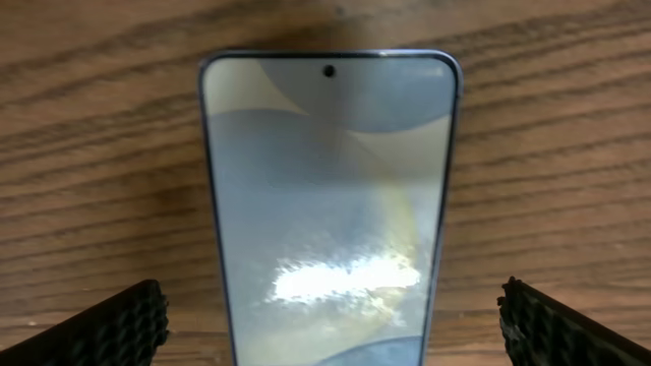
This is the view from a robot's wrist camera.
What distance lies between the phone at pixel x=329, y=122 and the tips of the gripper? Answer: 2.1 inches
